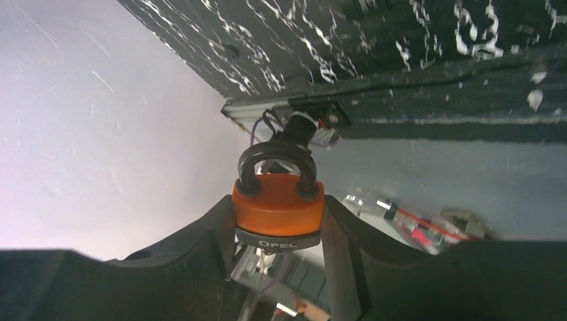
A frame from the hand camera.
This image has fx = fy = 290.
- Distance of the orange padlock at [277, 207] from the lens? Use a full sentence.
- The orange padlock at [277, 207] lies at roughly 5 inches from the camera.
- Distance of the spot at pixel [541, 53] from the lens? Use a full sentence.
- The spot at pixel [541, 53] lies at roughly 11 inches from the camera.
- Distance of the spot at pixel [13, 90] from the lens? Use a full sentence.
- The spot at pixel [13, 90] lies at roughly 22 inches from the camera.
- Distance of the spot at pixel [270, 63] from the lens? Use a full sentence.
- The spot at pixel [270, 63] lies at roughly 20 inches from the camera.
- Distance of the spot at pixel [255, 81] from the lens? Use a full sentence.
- The spot at pixel [255, 81] lies at roughly 24 inches from the camera.
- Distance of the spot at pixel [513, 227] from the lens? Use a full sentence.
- The spot at pixel [513, 227] lies at roughly 23 inches from the camera.
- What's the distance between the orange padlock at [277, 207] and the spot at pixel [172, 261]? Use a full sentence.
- In the real scene, the orange padlock at [277, 207] and the spot at pixel [172, 261] are separated by 3 inches, point to point.
